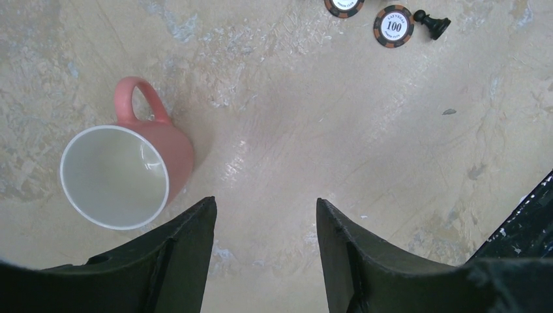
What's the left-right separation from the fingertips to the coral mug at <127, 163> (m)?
left 0.153
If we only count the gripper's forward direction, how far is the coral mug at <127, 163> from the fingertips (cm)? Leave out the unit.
11.2
